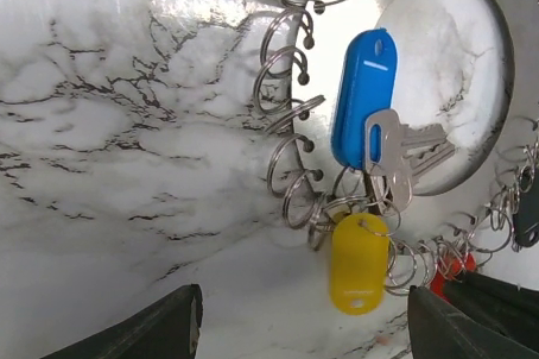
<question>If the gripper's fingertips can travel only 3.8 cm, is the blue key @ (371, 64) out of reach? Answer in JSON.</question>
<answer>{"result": true}</answer>
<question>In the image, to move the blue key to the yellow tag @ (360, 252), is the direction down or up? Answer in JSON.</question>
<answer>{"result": "down"}</answer>
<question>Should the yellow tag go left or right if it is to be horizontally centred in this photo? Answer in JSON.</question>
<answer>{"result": "left"}</answer>
